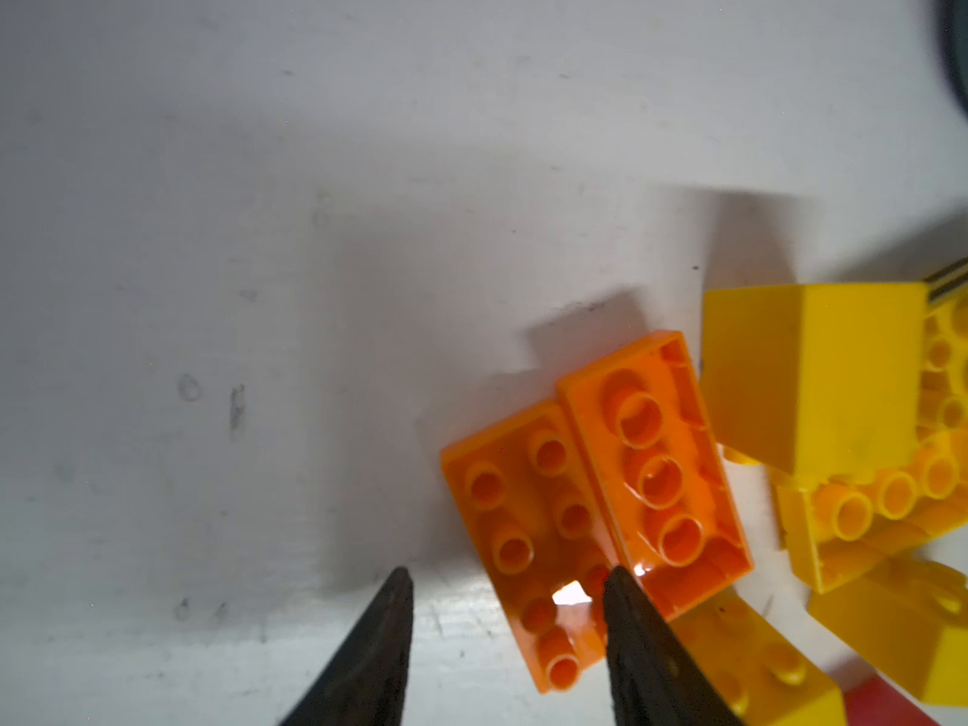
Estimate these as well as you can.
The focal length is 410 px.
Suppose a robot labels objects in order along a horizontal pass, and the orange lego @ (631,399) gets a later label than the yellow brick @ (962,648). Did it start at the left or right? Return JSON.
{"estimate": "right"}
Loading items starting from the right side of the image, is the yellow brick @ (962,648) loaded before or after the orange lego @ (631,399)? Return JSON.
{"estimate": "before"}
